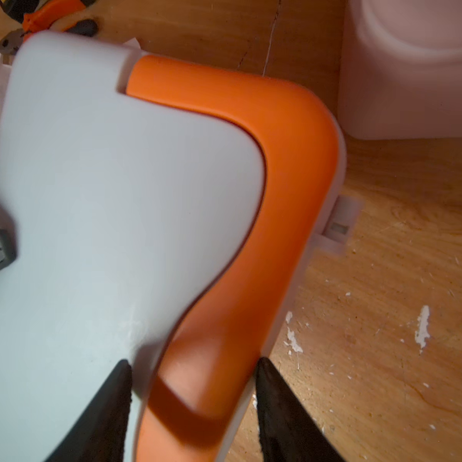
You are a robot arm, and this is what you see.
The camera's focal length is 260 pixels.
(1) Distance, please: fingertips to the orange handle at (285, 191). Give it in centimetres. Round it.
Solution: That's about 7cm.
